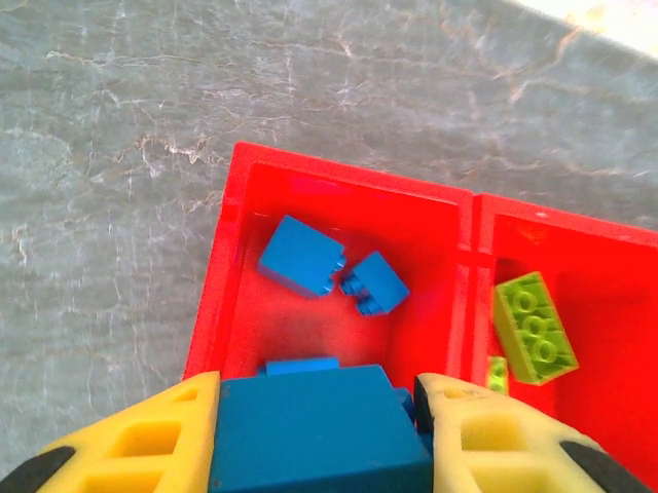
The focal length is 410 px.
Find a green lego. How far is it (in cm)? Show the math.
Position in the image: (526, 320)
Edge pixels: (509, 281), (550, 379)
Size in pixels = √((550 - 509)² + (379 - 281)²) = 106 px
Actual size ≈ 6.4 cm
Distance from the camera = focal length · actual size / size in pixels = 410 · 6.4 / 106 = 24.8 cm
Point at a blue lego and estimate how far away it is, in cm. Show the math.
Position in the image: (300, 257)
Edge pixels: (270, 241), (331, 275)
Size in pixels = √((331 - 270)² + (275 - 241)²) = 70 px
Actual size ≈ 3.8 cm
Distance from the camera = focal length · actual size / size in pixels = 410 · 3.8 / 70 = 22.3 cm
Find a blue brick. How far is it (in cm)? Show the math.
Position in the image: (377, 288)
Edge pixels: (355, 265), (392, 309)
Size in pixels = √((392 - 355)² + (309 - 265)²) = 57 px
Actual size ≈ 3.2 cm
Distance from the camera = focal length · actual size / size in pixels = 410 · 3.2 / 57 = 23.0 cm
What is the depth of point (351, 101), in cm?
28.7
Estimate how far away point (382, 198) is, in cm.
19.8
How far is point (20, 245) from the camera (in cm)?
22.8
